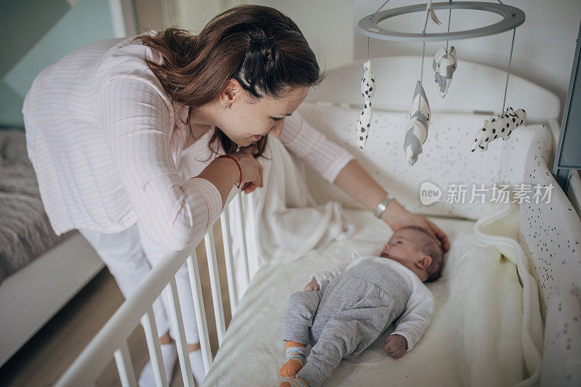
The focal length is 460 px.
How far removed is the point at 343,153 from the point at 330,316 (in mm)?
527

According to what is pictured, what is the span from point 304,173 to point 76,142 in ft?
2.36

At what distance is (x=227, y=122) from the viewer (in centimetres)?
90

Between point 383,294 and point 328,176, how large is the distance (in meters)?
0.42

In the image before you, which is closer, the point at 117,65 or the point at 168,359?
the point at 117,65

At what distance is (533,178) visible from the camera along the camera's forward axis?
109cm

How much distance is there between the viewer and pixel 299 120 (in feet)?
4.36

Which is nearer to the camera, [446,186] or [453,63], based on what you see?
[453,63]

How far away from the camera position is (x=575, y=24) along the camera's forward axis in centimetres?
127

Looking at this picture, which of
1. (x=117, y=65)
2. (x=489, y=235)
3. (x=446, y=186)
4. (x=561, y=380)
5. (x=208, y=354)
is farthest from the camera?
(x=446, y=186)

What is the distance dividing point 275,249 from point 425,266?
1.34 feet

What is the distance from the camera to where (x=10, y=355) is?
137cm

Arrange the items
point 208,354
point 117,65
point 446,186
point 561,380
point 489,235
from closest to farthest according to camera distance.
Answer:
1. point 561,380
2. point 117,65
3. point 208,354
4. point 489,235
5. point 446,186

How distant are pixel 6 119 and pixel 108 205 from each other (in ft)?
4.49

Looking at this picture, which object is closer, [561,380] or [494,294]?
[561,380]

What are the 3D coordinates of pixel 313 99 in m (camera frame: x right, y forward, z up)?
(0.08, 1.53, 0.31)

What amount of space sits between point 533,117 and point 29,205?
161 centimetres

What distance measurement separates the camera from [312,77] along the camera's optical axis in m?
0.88

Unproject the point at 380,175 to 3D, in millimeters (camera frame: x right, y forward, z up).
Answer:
(289, 1489, 59)

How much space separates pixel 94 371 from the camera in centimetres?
58

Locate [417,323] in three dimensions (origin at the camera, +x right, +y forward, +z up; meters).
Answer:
(0.28, 1.02, -0.29)

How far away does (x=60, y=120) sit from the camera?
1004 millimetres

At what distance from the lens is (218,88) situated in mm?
823
